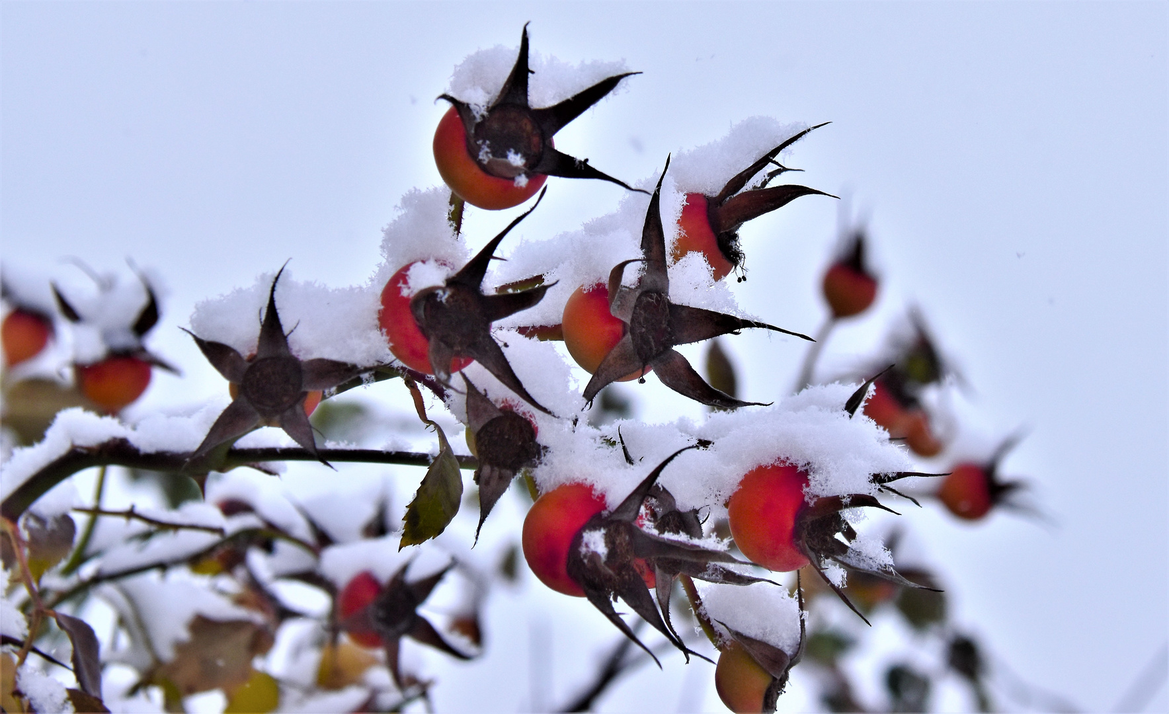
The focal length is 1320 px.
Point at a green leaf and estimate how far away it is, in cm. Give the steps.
Position in the image: (434, 497)
Edge pixels: (416, 545), (445, 435)
Span in pixels = √((445 - 416)² + (545 - 435)²) = 114 px
True span ≈ 1.6 cm
Distance from the camera = focal length × true span / span in pixels = 1320 × 1.6 / 114 = 18.5 cm
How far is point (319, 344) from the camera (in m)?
0.182
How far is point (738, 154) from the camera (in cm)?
19.5
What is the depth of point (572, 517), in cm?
17.7
